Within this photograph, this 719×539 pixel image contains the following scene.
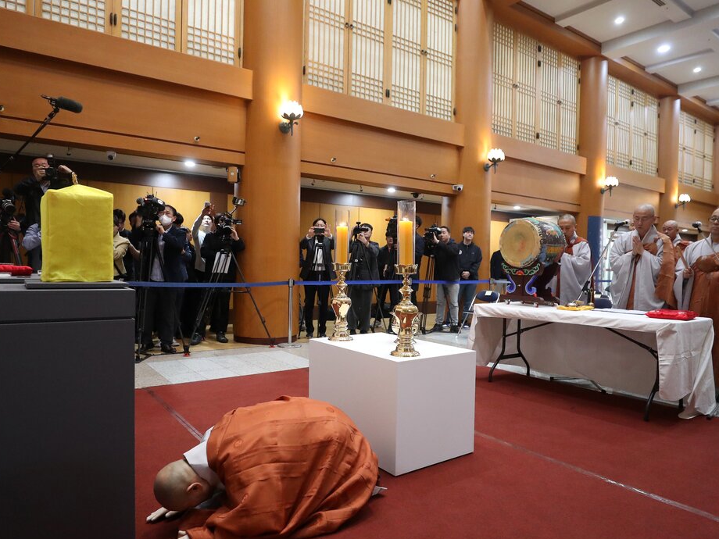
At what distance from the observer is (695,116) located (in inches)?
587

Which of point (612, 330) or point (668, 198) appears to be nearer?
point (612, 330)

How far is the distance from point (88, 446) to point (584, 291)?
4.74 metres

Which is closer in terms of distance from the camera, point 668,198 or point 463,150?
point 463,150

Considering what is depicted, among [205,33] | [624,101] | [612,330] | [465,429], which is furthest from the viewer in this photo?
[624,101]

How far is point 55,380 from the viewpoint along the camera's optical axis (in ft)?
4.72

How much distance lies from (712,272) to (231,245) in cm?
493

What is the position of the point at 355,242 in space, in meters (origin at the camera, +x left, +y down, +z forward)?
(0.06, -0.39, 7.39)

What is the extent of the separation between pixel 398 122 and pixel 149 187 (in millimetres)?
4226

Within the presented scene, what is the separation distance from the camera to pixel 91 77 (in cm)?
548

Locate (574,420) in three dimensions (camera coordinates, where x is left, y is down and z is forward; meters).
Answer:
(-1.48, 1.04, 3.46)

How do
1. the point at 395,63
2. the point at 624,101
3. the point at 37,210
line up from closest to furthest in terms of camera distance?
the point at 37,210 < the point at 395,63 < the point at 624,101

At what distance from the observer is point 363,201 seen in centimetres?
1093

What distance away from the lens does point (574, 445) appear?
2961mm

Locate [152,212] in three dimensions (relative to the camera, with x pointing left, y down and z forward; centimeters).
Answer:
(214, -58, 522)

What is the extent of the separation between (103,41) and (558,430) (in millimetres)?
5775

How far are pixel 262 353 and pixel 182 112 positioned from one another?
3.01 m

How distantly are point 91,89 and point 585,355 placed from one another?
564cm

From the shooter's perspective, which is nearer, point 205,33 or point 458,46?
point 205,33

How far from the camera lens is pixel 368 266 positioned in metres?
7.38

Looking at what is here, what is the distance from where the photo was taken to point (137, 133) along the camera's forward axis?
5759 mm

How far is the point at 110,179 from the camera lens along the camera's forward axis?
8.09m

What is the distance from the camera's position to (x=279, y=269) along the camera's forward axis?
637 cm
